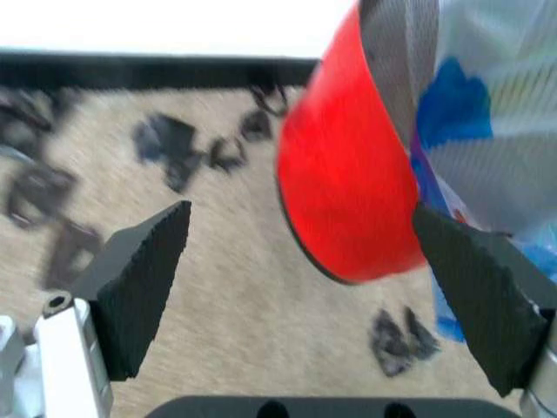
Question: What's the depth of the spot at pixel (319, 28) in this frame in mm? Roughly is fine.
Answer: 492 millimeters

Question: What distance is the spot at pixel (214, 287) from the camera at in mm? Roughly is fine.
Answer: 366 millimeters

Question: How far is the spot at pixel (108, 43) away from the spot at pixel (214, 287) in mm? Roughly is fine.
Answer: 286 millimeters

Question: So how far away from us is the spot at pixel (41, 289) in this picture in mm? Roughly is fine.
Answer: 305 millimeters

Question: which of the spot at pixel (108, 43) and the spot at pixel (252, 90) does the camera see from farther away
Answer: the spot at pixel (252, 90)

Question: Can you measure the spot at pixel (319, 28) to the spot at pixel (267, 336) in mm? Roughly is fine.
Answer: 393 millimeters

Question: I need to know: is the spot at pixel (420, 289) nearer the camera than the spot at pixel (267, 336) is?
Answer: no

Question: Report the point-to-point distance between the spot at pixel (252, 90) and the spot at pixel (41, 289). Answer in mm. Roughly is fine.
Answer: 381 millimeters

